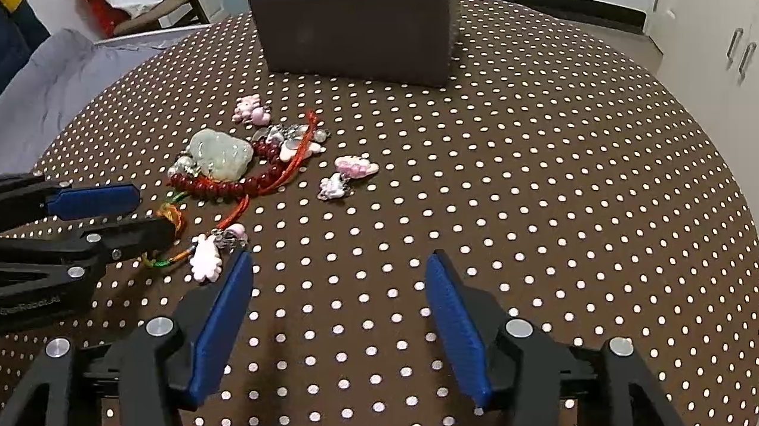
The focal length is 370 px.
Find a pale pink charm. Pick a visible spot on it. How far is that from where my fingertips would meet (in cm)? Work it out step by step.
Where the fingertips would meet: pixel (340, 267), depth ≈ 12.9 cm
Pale pink charm: pixel (356, 167), depth ≈ 18.5 cm
Forward = object depth − fingertip depth = 18.5 − 12.9 = 5.6 cm
Right of the fingertips ≈ 0.8 cm
Down from the fingertips ≈ -3.6 cm
Straight-line distance = √(forward² + right² + down²) = √(5.6² + 0.8² + (-3.6)²) = 6.7 cm
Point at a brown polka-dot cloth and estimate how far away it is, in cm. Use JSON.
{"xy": [575, 193], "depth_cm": 16.1}
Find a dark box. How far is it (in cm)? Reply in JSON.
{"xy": [363, 16], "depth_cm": 21.7}
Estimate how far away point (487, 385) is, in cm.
6.1
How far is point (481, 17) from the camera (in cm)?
30.0
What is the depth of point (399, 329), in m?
0.133
